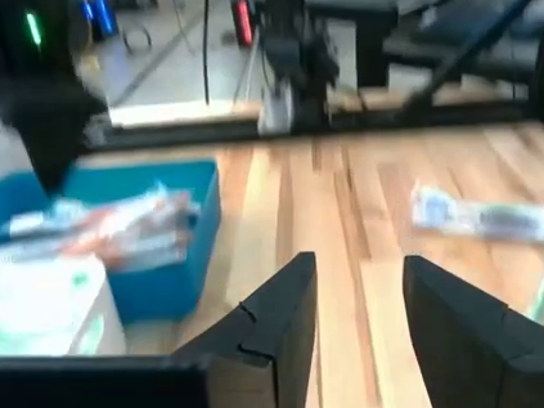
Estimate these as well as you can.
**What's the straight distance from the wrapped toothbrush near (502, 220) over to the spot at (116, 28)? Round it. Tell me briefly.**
Straight line: 5.07 m.

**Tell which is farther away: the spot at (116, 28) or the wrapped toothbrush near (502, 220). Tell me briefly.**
The more distant is the spot at (116, 28).

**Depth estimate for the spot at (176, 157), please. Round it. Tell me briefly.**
It's about 0.65 m away.

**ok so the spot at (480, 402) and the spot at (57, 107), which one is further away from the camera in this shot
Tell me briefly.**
The spot at (57, 107) is further.

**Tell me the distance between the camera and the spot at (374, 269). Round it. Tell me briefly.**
0.40 m, roughly.

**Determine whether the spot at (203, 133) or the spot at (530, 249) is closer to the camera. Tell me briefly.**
The spot at (530, 249) is closest.

